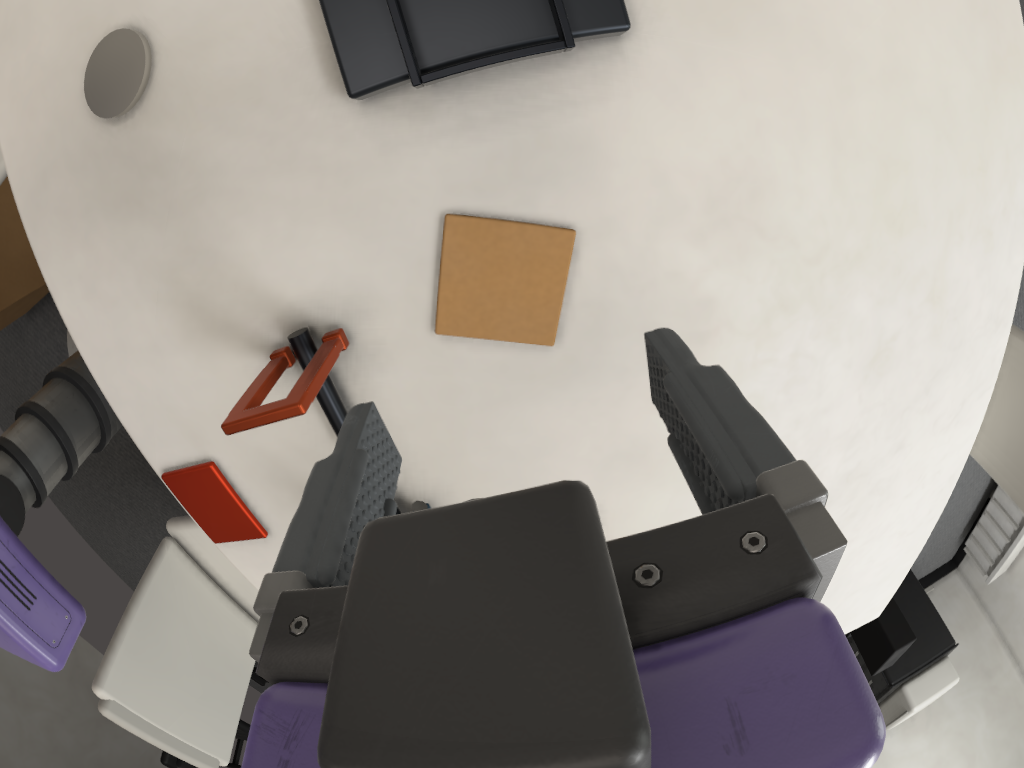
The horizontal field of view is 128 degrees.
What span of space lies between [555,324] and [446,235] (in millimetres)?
90

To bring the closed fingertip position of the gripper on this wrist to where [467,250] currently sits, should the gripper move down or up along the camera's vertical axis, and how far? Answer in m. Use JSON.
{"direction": "up", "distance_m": 0.086}

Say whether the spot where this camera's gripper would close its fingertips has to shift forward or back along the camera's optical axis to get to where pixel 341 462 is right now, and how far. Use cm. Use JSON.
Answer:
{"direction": "back", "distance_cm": 3.1}

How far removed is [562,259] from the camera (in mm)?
273

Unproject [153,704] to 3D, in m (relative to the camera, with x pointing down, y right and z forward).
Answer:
(0.663, -0.742, 0.568)

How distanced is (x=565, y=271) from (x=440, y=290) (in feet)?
0.258

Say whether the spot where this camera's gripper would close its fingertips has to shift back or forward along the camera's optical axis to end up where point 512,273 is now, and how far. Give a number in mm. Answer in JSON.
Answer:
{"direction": "forward", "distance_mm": 118}

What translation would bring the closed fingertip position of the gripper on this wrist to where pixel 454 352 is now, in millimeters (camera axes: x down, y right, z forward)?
(-27, -40, 149)

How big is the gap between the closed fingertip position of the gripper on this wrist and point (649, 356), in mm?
48

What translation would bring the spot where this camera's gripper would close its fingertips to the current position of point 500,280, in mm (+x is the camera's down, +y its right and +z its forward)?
(-70, -8, 120)

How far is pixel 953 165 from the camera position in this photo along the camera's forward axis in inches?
9.07

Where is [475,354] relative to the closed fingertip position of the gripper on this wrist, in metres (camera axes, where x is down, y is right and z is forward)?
(-0.026, -0.026, 0.151)

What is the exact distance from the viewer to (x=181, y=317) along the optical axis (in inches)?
10.96

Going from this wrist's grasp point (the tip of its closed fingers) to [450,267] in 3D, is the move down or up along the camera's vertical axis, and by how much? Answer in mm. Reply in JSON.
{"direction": "up", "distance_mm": 77}

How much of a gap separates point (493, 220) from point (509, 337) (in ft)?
0.255

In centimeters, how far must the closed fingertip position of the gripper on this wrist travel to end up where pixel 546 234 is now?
14.4

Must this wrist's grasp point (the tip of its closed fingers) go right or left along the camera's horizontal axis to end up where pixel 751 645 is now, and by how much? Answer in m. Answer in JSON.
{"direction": "right", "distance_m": 0.030}

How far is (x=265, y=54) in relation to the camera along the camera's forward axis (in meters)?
0.196

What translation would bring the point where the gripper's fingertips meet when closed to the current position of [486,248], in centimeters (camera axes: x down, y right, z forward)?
(-8.7, -1.6, 10.9)

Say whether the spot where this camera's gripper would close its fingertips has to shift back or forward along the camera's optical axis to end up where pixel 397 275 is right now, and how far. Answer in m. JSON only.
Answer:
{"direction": "forward", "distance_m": 0.119}
